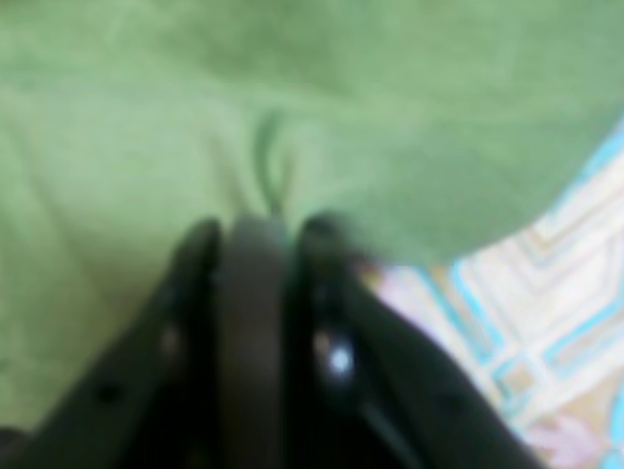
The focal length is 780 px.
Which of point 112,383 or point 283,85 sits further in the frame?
point 283,85

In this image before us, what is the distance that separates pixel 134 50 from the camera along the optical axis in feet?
0.545

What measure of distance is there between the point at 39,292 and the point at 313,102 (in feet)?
0.232

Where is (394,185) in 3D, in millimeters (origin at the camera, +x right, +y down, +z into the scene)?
(16, -9, 153)

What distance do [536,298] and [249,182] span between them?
65 mm

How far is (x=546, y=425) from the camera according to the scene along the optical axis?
0.538ft

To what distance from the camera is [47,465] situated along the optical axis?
0.230 feet

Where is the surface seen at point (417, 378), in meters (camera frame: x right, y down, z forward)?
(0.012, 0.016, 0.085)

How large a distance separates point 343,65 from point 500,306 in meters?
0.060

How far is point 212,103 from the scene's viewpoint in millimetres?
161

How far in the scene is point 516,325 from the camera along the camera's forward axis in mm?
167

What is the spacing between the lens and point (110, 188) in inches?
6.31

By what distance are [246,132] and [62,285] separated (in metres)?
0.051

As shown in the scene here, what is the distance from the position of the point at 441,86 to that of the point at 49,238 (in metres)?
0.086

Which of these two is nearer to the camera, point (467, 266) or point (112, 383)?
point (112, 383)

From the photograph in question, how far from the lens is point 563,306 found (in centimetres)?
16.6

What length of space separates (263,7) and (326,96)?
2.1 centimetres

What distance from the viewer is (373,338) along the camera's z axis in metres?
0.092

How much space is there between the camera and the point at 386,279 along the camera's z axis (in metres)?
0.167

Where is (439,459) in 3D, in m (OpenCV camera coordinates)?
(0.012, 0.021, 0.072)
